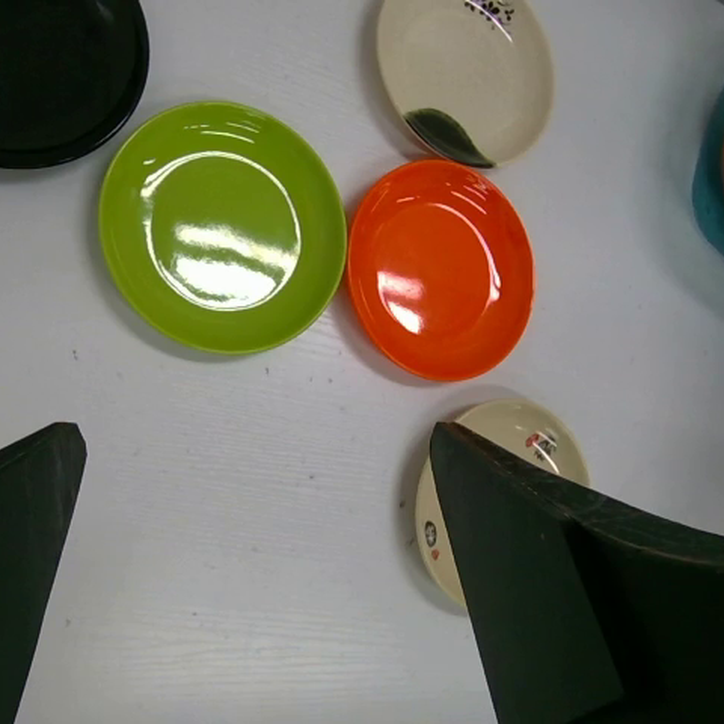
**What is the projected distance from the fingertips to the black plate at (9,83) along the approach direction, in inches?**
9.3 in or so.

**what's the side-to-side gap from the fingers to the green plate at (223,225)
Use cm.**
I'd say 2.6 cm left.

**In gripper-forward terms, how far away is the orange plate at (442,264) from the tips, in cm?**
It's 23.5 cm.

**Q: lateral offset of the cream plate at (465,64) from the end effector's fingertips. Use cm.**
For the cream plate at (465,64): 14.5 cm right.

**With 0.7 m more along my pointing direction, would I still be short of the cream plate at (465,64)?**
no

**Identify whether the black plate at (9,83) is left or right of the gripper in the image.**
Left, judging by the image.

